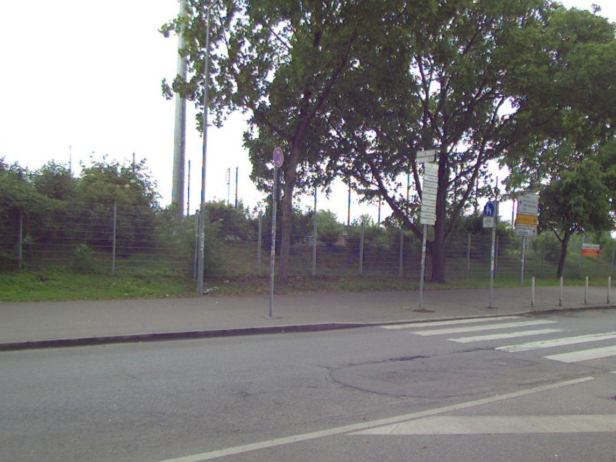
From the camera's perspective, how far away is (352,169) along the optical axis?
22.3m

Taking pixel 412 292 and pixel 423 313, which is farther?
pixel 412 292

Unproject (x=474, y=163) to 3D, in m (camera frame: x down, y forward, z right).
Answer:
(-2.77, 23.08, 7.20)

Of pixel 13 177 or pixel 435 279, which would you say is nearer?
pixel 13 177

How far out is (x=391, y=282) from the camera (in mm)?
20566

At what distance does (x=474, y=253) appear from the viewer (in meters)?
30.9

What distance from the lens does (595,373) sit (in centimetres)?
693

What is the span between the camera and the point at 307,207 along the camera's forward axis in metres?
25.4

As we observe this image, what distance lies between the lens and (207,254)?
17.4m

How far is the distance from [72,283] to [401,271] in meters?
14.2

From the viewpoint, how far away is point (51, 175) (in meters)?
16.3

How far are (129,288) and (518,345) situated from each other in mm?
10232

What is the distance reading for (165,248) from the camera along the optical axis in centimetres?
1859

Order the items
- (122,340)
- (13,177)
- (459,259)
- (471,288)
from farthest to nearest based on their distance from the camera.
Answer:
1. (459,259)
2. (471,288)
3. (13,177)
4. (122,340)

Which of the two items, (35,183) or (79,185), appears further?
(79,185)

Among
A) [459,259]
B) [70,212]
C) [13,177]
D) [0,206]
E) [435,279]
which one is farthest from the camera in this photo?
[459,259]

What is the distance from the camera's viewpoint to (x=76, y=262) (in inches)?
616

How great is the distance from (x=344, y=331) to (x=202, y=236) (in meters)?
7.95

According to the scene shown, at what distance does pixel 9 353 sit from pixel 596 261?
4145cm

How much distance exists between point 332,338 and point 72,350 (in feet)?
14.5

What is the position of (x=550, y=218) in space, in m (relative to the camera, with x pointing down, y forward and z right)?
(-0.67, 29.80, 13.56)

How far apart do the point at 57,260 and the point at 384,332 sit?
1047 cm

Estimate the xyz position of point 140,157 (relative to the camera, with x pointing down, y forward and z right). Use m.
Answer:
(-2.63, 20.01, -6.27)
